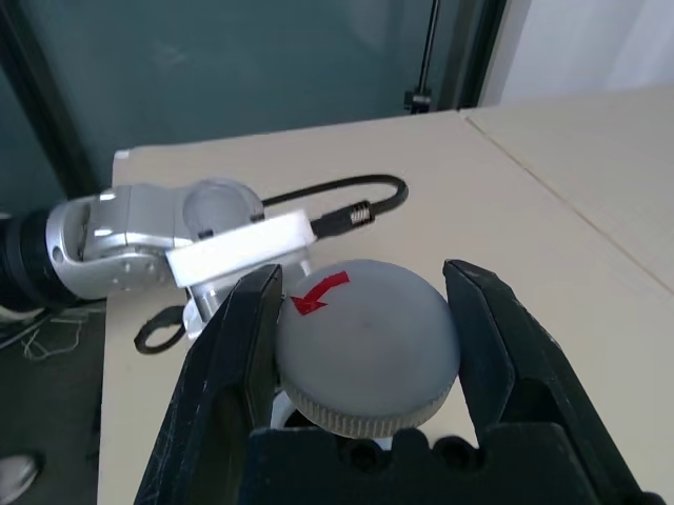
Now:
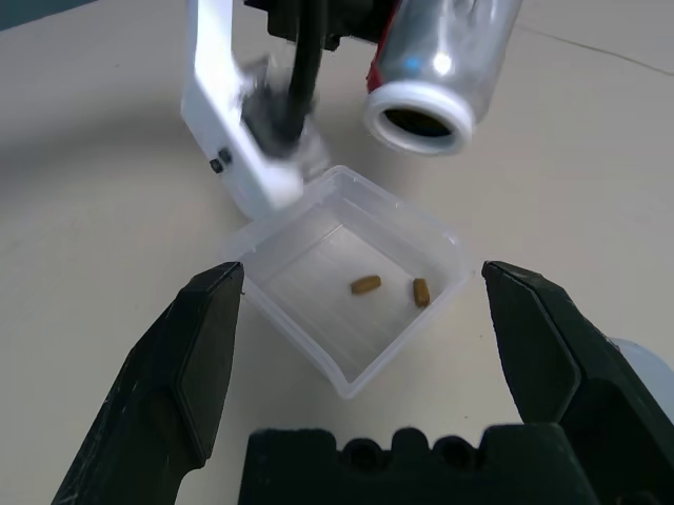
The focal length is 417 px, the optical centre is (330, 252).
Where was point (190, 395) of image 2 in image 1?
on the gripper
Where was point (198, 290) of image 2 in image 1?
on the gripper
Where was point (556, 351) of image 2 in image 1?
on the gripper
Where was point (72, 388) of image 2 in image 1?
out of view
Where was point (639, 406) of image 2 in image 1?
on the gripper
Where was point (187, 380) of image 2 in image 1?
on the gripper
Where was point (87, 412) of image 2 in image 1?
out of view
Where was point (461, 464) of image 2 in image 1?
on the gripper
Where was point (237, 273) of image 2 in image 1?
on the gripper
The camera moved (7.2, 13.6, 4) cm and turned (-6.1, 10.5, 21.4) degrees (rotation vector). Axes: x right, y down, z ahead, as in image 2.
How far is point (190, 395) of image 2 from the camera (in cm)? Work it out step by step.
Match in image 1: it moves with the camera, so can't triangulate
Estimated depth ≈ 8.1 cm
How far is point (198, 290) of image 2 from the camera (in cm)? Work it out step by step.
Match in image 1: it moves with the camera, so can't triangulate
Estimated depth ≈ 9.9 cm
